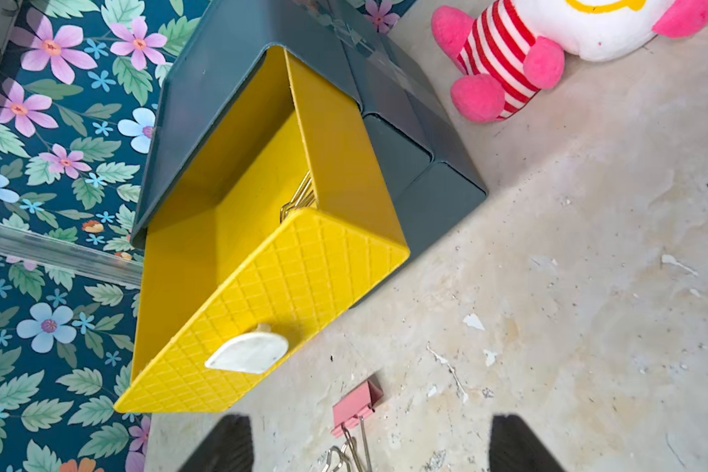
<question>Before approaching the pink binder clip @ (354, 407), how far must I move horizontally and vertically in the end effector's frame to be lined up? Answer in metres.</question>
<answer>0.009 to the left / 0.231 down</answer>
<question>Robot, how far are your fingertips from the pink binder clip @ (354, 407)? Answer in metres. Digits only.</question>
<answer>0.301</answer>
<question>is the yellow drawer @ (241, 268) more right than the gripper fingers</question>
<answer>No.</answer>
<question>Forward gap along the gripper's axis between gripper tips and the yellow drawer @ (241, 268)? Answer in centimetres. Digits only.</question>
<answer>8.3</answer>
